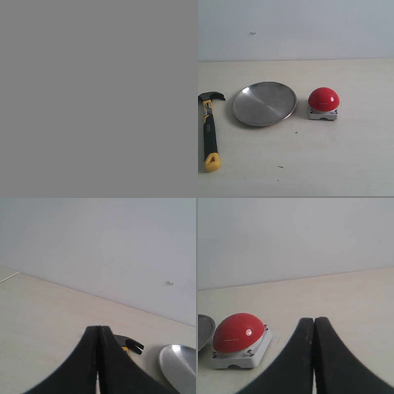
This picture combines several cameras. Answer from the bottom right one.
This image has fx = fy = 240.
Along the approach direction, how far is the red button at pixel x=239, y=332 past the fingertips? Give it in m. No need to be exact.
approx. 0.25 m
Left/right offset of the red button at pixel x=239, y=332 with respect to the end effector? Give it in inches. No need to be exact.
left: 5 in
